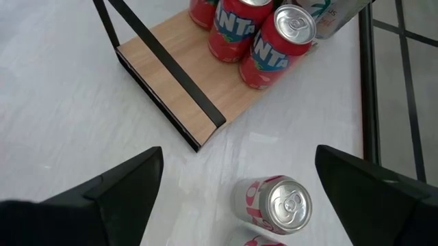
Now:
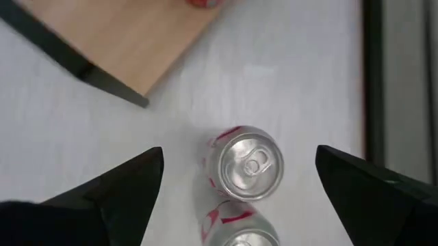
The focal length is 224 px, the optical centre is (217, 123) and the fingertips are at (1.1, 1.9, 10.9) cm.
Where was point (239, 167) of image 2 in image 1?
[282, 205]
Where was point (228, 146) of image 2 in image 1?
[274, 188]
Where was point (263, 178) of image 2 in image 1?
[299, 213]
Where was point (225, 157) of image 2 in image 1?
[272, 196]
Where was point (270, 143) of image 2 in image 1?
[302, 188]
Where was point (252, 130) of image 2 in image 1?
[289, 178]
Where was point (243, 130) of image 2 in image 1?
[283, 178]
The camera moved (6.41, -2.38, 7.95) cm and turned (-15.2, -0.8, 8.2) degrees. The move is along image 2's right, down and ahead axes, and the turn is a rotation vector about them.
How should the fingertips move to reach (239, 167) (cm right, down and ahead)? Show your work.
Match in image 1: (282, 205)
Lens distortion: small
Corrected for the turn = (282, 205) rotated by (15.2, 0.8, -8.2) degrees = (288, 133)
Shift in x = 288 - 239 = 49 px
Pixels from centre = 288 - 217 = 71 px
Depth = (focal length * move right - pixels from centre * move ahead) / shift = (224 * 6.41 - 71 * 7.95) / 49 = (1435.84 - 564.45) / 49 = 871.39 / 49 = 17.8 cm
Right of the camera = (x - centre x) * depth / focal length = (239 - 217) * 17.8 / 224 = 1.7 cm
Down from the camera = (y - centre y) * depth / focal length = (167 - 123) * 17.8 / 224 = 3.5 cm
Offset = (right, down, depth) - fingertips = (1.7, 3.5, 17.8) - (1.1, 1.9, 10.9) = (0.6, 1.6, 6.9) cm
Between the fingers? no
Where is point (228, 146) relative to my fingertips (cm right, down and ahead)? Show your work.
Match in image 1: (274, 188)
Lens distortion: small
Corrected for the turn = (274, 188) rotated by (15.2, 0.8, -8.2) degrees = (280, 119)
Shift in x = 280 - 228 = 52 px
Pixels from centre = 280 - 217 = 63 px
Depth = (focal length * move right - pixels from centre * move ahead) / shift = (224 * 6.41 - 63 * 7.95) / 52 = (1435.84 - 500.85) / 52 = 934.99 / 52 = 18.0 cm
Right of the camera = (x - centre x) * depth / focal length = (228 - 217) * 18.0 / 224 = 0.9 cm
Down from the camera = (y - centre y) * depth / focal length = (146 - 123) * 18.0 / 224 = 1.8 cm
Offset = (right, down, depth) - fingertips = (0.9, 1.8, 18.0) - (1.1, 1.9, 10.9) = (-0.2, -0.1, 7.1) cm
Between the fingers? no
